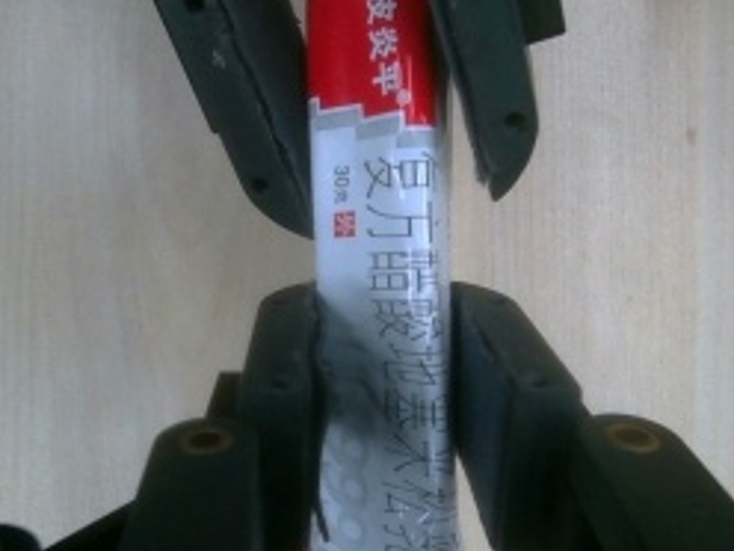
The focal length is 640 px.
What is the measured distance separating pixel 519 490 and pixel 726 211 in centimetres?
11.1

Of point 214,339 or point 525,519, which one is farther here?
point 214,339

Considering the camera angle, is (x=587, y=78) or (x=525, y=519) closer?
(x=525, y=519)

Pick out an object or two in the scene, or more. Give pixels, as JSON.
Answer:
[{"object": "tube", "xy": [380, 205]}]

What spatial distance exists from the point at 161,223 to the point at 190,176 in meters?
0.014

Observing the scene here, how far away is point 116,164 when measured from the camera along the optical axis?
163 mm

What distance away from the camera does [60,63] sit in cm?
16.3

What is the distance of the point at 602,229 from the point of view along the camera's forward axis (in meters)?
0.157

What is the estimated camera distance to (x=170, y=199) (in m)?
0.163

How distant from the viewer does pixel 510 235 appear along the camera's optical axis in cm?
16.0

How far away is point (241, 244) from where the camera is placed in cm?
16.3

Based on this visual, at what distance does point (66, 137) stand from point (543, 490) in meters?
0.146

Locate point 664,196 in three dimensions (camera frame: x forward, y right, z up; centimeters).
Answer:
(15.6, 7.0, 1.8)

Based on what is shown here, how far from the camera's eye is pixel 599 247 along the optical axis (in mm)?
158

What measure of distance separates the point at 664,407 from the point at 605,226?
46mm

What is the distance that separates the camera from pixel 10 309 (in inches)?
6.59

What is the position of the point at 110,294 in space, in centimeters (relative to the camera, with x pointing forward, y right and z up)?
(16.5, -6.7, -0.5)
